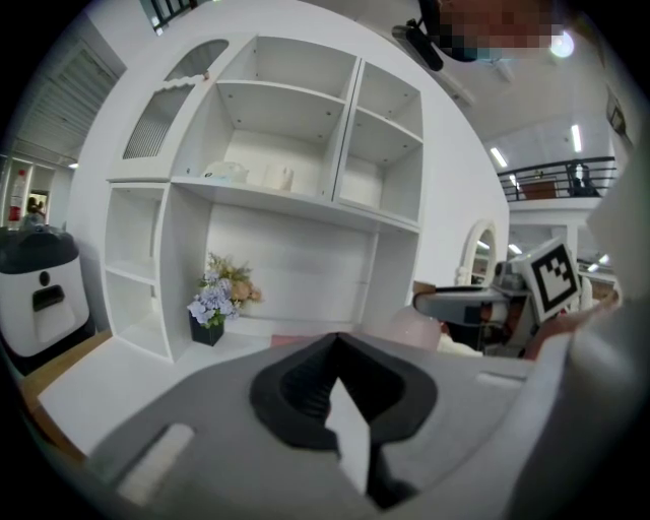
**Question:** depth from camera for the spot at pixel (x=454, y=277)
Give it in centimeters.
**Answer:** 88 cm

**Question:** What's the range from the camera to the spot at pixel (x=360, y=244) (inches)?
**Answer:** 26 in

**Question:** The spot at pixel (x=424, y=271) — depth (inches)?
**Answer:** 31 in

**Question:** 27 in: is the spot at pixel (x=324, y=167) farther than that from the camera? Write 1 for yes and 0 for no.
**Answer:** 0

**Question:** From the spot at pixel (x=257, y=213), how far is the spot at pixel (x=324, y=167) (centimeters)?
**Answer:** 30 cm

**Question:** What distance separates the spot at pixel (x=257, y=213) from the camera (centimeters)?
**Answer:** 54 cm

